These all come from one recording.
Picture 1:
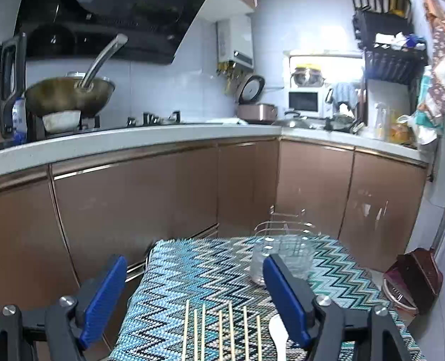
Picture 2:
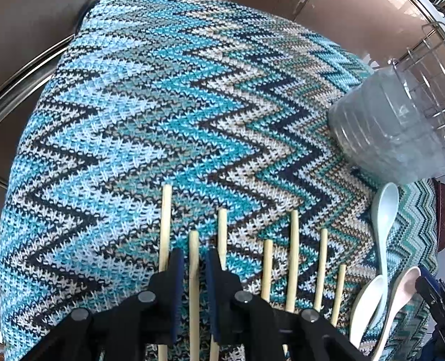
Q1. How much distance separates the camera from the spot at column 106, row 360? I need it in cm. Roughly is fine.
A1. Its depth is about 4 cm.

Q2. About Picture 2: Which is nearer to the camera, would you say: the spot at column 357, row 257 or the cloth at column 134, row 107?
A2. The cloth at column 134, row 107 sits closer.

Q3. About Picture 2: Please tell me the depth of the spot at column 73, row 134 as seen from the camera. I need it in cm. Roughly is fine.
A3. 12 cm, roughly.

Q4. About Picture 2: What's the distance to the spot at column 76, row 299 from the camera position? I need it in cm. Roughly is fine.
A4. Close to 9 cm.

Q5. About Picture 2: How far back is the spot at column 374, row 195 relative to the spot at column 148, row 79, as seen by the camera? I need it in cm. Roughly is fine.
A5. By about 4 cm.

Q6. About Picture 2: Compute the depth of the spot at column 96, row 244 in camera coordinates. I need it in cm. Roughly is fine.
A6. Roughly 11 cm from the viewpoint.

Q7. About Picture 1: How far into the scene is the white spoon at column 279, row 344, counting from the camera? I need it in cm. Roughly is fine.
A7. Close to 29 cm.

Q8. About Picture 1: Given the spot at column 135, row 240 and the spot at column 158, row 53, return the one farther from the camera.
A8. My answer is the spot at column 158, row 53.

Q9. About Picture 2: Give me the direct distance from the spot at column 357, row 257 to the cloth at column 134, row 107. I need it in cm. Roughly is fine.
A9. It comes to 22 cm.

